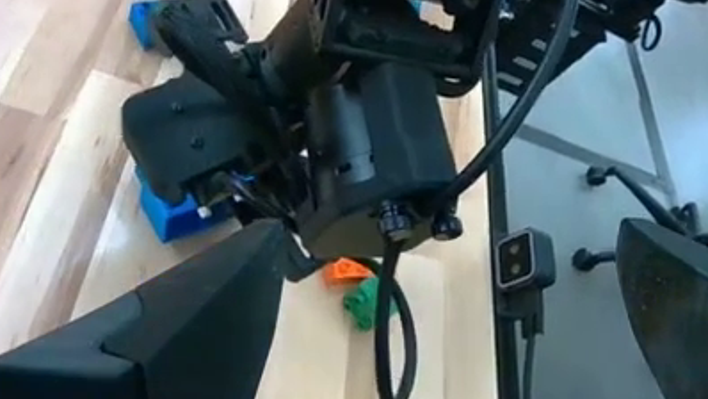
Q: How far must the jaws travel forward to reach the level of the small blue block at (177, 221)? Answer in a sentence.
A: Along the tool axis, the small blue block at (177, 221) sits beyond the tool tip by 24.3 cm.
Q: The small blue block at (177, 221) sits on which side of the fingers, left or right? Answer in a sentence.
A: To reach the small blue block at (177, 221), the hand has to go left.
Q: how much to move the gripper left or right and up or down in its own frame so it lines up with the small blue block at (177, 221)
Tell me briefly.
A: It's 16.1 cm to the left and 12.0 cm down.
